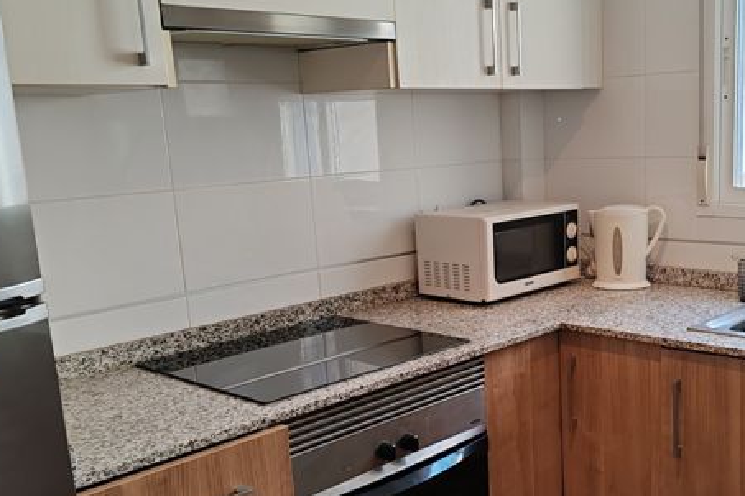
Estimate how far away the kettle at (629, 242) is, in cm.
282.4
